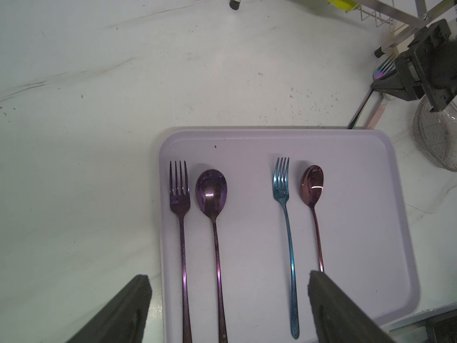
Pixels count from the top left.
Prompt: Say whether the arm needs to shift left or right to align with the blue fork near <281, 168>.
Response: Right.

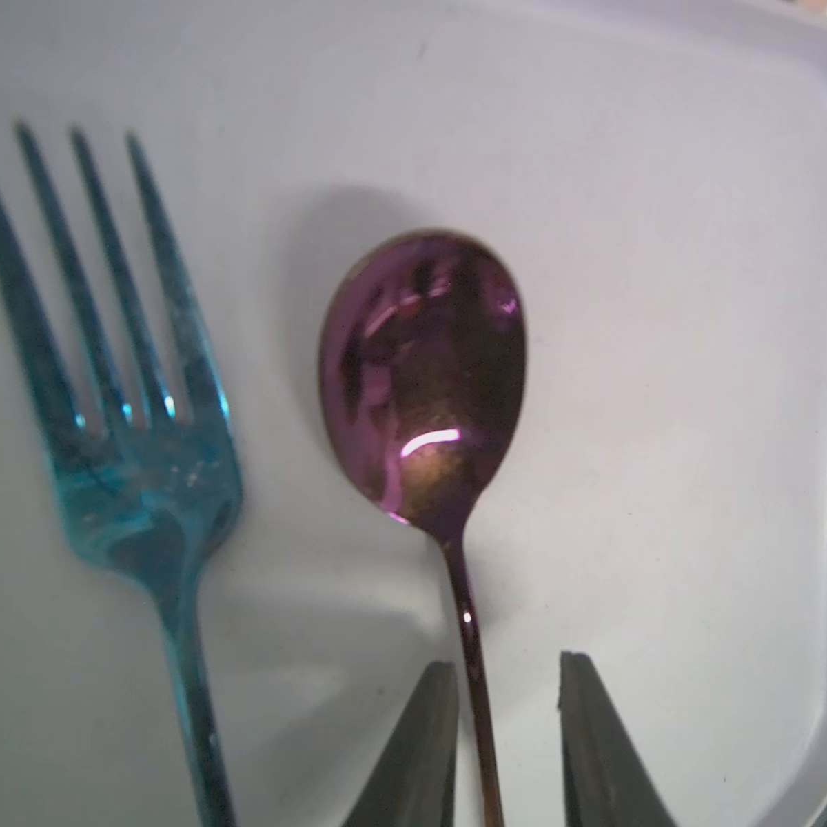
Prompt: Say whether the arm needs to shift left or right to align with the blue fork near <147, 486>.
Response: Left.

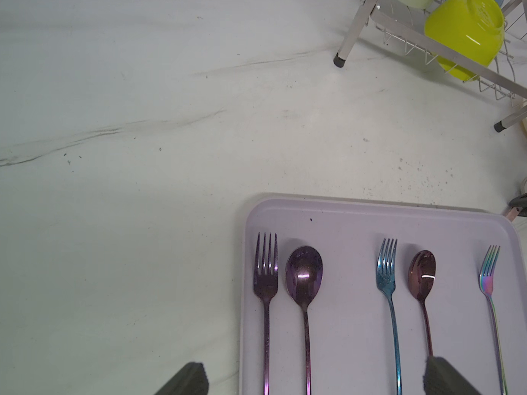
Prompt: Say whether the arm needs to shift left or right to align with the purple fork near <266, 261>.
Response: Left.

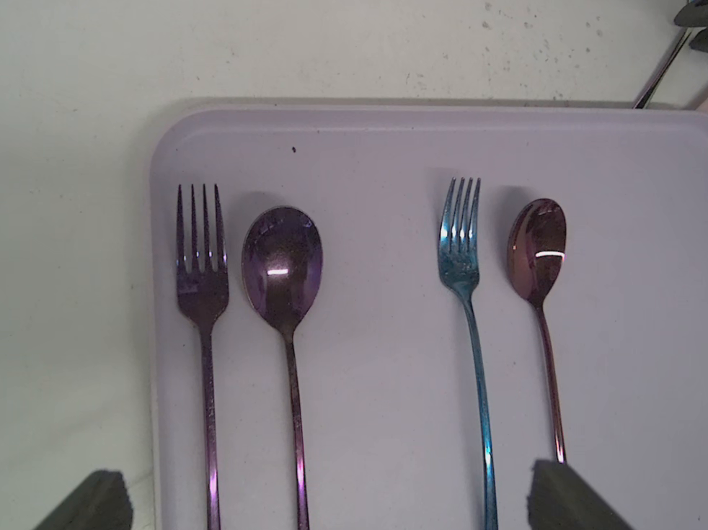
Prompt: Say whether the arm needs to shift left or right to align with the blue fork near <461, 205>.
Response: Right.

